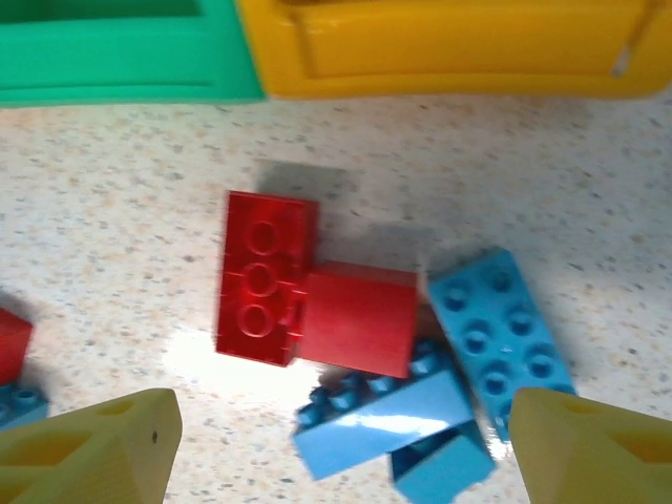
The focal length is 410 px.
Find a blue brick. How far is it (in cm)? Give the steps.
Pixel: (498, 335)
Endpoints: (460, 363), (544, 323)
Apparent size = sqrt((544 - 460)^2 + (363 - 323)^2) = 93 px
Physical size: about 3.1 cm
Distance from the camera = focal length * physical size / apparent size = 410 * 3.1 / 93 = 13.7 cm
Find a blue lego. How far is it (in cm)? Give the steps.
Pixel: (353, 424)
Endpoints: (293, 440), (456, 376)
Apparent size = sqrt((456 - 293)^2 + (440 - 376)^2) = 175 px
Physical size: about 6.3 cm
Distance from the camera = focal length * physical size / apparent size = 410 * 6.3 / 175 = 14.8 cm
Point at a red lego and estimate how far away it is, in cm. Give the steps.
Pixel: (360, 307)
Endpoints: (304, 310), (415, 326)
Apparent size = sqrt((415 - 304)^2 + (326 - 310)^2) = 112 px
Physical size: about 3.8 cm
Distance from the camera = focal length * physical size / apparent size = 410 * 3.8 / 112 = 13.9 cm
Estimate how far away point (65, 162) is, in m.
0.191
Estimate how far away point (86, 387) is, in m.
0.204
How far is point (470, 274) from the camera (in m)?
0.143
